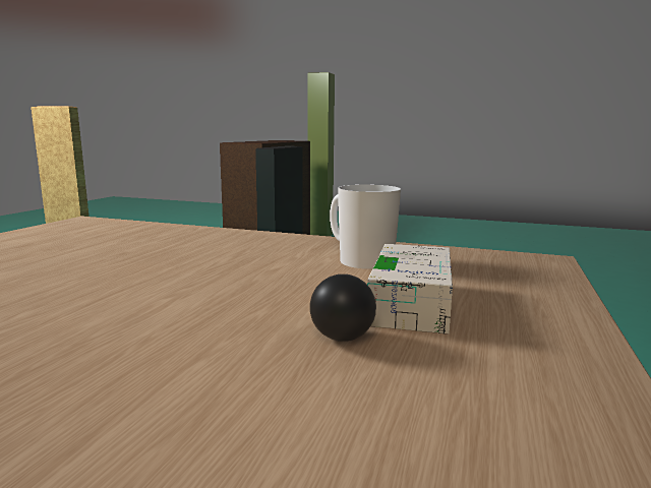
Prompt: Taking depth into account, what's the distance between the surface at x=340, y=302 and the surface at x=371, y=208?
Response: 0.24 m.

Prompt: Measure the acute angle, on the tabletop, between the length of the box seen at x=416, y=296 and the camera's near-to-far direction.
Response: 13 deg.

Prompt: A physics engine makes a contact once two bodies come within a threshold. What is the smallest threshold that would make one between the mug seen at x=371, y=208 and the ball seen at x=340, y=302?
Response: 0.19 m.

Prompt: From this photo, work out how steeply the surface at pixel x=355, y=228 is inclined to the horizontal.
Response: 87 deg.

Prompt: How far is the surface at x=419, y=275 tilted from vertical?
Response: 90 deg.

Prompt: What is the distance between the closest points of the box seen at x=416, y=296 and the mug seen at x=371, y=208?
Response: 0.05 m.

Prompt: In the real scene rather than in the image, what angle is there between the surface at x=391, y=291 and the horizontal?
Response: 90 deg.

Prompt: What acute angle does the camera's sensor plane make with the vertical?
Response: 13 deg.

